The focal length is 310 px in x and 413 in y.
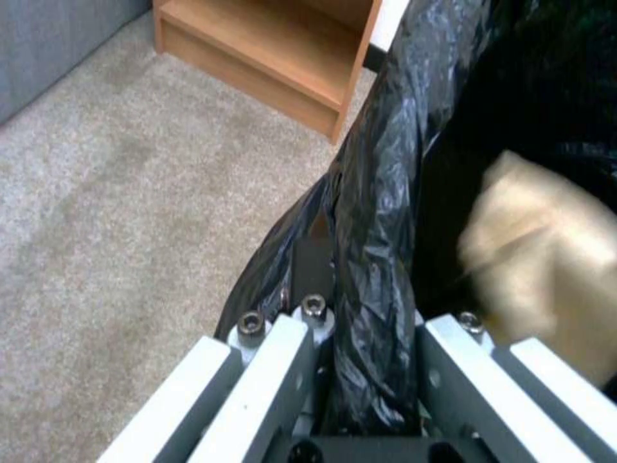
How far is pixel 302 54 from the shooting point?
63.7cm

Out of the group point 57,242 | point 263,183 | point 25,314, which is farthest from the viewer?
point 263,183

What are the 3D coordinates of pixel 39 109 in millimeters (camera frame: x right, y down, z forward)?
(-402, -136, 468)

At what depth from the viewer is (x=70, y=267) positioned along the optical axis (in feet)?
1.209

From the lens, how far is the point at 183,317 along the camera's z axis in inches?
14.87

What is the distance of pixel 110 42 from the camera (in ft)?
1.948

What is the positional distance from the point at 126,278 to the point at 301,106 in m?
0.388

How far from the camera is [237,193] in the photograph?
0.498m

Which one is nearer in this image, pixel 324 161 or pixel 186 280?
pixel 186 280

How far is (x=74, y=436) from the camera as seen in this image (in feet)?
0.959

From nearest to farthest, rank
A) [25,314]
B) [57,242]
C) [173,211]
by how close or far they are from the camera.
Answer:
[25,314]
[57,242]
[173,211]

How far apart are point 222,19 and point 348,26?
314 millimetres

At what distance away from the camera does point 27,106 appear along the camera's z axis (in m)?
0.464

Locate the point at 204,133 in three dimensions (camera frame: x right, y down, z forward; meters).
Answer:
(-0.179, -0.126, 0.546)

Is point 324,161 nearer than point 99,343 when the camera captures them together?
No

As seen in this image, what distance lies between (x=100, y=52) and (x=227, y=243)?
1.285 feet

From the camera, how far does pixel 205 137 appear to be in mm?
541

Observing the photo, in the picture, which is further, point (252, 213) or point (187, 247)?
point (252, 213)

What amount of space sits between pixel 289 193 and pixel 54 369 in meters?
0.347

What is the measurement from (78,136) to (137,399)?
1.063 feet

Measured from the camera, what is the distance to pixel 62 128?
0.465 meters

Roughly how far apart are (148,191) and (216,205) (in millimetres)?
97

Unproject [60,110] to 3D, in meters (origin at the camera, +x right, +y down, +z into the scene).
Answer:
(-0.379, -0.138, 0.479)
